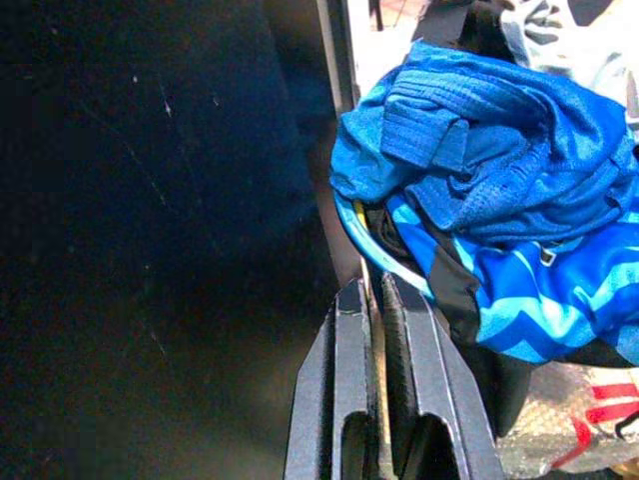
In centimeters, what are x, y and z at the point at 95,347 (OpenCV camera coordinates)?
(-8.1, 3.6, 14.5)

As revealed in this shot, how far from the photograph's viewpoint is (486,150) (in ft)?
1.097

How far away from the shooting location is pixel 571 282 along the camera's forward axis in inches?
11.50

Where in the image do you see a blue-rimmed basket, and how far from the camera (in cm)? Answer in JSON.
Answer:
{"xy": [371, 247], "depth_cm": 35.9}

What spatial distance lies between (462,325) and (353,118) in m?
0.219

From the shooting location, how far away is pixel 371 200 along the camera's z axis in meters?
0.374

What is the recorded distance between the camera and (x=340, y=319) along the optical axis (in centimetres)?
8.8

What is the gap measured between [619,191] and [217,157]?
29.0 cm

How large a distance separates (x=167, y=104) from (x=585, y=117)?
0.288 meters

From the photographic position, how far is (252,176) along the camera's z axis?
248 millimetres

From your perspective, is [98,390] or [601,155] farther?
[601,155]

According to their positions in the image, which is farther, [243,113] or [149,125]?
[243,113]

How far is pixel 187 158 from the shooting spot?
0.183 meters

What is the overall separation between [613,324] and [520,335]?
2.67 inches

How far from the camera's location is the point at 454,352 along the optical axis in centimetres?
7.9

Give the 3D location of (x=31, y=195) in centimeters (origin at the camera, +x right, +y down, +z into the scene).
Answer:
(-8.3, -1.4, 11.6)

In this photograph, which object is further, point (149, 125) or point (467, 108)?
point (467, 108)

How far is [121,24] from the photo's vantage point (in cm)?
13.9
